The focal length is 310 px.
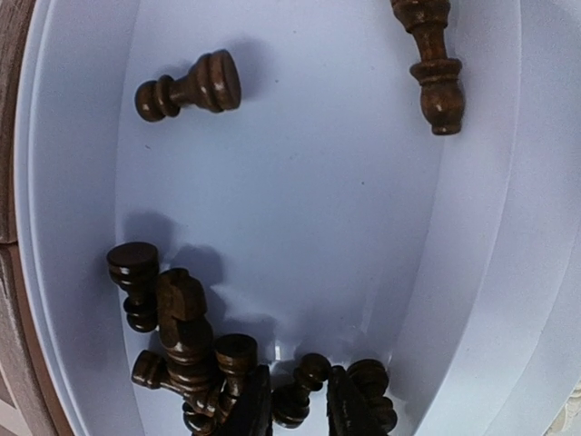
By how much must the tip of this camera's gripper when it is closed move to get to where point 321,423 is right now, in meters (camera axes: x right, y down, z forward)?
(0.010, 0.032, 0.015)

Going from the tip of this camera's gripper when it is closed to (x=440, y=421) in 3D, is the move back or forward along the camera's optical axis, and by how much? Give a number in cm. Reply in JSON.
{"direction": "forward", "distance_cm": 2.0}

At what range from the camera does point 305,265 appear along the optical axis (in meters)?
0.091

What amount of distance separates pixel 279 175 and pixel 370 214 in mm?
29

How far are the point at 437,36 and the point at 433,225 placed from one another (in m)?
0.056

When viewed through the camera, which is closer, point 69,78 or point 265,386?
point 69,78

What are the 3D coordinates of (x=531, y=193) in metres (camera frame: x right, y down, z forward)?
(0.086, -0.008, 0.089)

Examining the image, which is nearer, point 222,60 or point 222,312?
point 222,60

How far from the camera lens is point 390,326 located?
0.320 feet

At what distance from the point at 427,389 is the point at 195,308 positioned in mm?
72

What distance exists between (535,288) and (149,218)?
147 millimetres

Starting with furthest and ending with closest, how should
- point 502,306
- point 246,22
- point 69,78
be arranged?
point 502,306
point 246,22
point 69,78

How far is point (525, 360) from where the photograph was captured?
0.353 ft

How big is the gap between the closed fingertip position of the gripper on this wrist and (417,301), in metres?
0.047

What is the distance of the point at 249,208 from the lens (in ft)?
0.284

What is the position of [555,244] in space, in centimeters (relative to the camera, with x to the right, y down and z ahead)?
(10.7, 1.2, 9.5)

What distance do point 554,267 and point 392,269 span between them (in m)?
0.079

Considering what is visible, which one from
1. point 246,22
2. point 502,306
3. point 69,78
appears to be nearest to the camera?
point 69,78

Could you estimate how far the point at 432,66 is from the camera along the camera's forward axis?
0.070 metres

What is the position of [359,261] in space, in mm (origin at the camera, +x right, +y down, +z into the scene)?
(19, 14, 91)

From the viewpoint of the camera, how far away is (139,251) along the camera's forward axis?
0.082m

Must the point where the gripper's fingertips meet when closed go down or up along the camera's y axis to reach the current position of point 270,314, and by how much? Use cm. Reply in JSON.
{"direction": "up", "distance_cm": 2.3}

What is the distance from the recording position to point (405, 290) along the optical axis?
9.5 cm

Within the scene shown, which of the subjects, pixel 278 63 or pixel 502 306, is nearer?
pixel 278 63

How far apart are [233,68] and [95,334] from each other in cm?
8.7

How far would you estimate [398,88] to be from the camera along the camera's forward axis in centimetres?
8.0

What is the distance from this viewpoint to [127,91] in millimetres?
77
